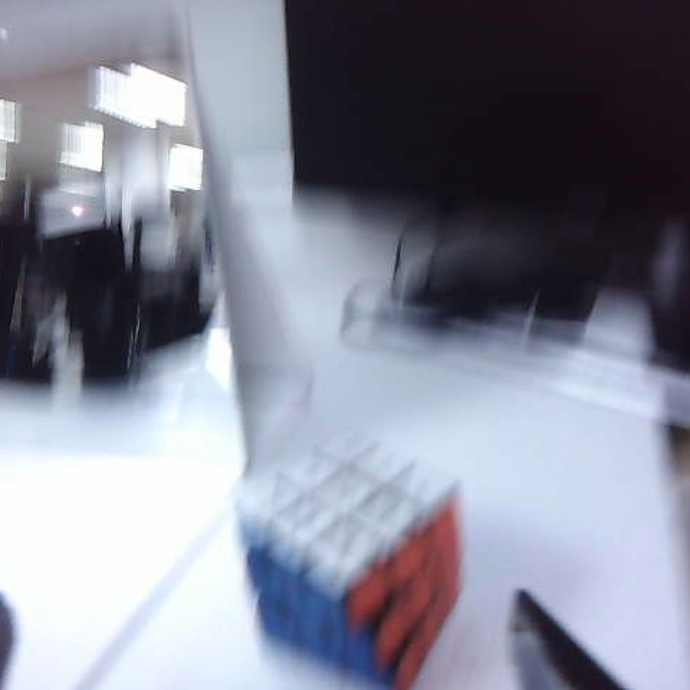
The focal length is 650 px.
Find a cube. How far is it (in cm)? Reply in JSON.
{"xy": [348, 531], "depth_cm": 20.8}
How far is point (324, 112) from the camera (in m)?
0.549
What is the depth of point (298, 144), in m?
0.584
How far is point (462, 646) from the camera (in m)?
0.230
